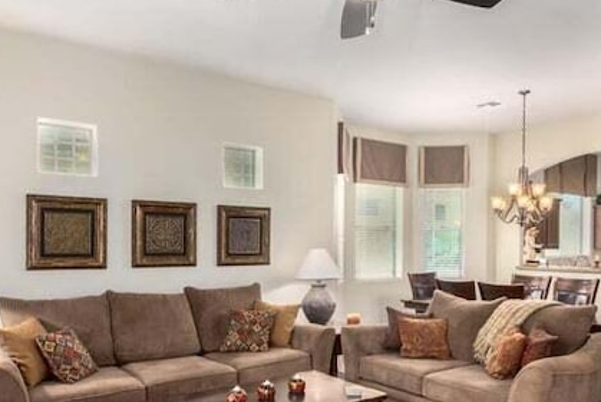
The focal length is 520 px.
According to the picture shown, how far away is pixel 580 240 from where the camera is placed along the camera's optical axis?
8427 mm

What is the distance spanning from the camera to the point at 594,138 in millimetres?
5929

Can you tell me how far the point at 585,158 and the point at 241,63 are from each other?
229 inches

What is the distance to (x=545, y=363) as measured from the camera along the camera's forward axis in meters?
2.82

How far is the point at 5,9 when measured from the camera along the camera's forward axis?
11.7 ft

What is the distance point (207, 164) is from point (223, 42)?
3.79 feet

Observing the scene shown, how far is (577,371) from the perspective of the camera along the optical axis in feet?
9.46

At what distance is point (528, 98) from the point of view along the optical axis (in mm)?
5383

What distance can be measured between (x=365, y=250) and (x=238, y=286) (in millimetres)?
2318

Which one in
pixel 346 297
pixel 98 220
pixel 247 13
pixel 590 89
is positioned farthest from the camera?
pixel 346 297

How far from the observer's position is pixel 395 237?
6.98 m

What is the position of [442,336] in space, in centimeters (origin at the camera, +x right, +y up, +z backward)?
(108, -103, -387)

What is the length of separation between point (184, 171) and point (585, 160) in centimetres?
618

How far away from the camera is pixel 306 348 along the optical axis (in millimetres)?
4143

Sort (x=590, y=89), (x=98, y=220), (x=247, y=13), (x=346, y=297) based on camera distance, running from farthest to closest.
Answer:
(x=346, y=297)
(x=590, y=89)
(x=98, y=220)
(x=247, y=13)

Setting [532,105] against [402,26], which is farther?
[532,105]

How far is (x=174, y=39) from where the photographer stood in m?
3.99

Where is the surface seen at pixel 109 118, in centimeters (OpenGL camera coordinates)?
(-152, 65, -428)

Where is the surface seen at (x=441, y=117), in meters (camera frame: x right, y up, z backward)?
(1.67, 0.99, -6.24)

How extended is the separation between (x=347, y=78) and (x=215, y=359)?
273 centimetres

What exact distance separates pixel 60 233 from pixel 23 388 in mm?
1385

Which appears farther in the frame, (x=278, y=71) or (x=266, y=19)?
(x=278, y=71)
